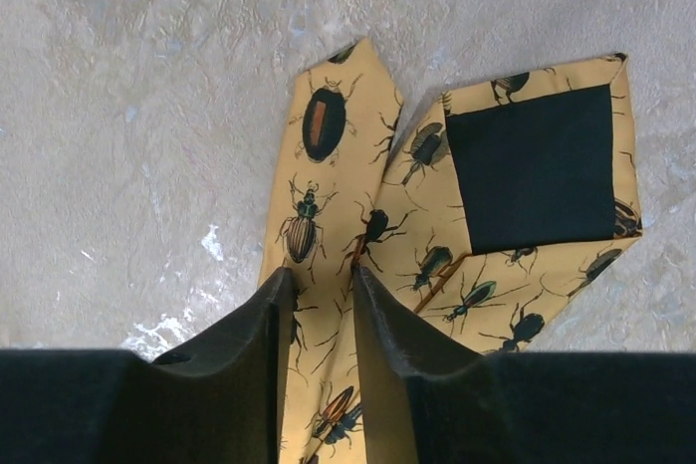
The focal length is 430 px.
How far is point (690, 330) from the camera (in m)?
0.150
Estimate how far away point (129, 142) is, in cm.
14.7
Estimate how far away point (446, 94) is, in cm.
13.2
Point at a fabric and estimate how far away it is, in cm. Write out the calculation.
Pixel: (487, 224)
Endpoints: (264, 247), (606, 267)
Span in pixels = sqrt((606 - 264)**2 + (267 - 247)**2) = 343 px
Physical span ~ 11.2 cm
Distance = focal length * physical span / span in pixels = 430 * 11.2 / 343 = 14.0 cm
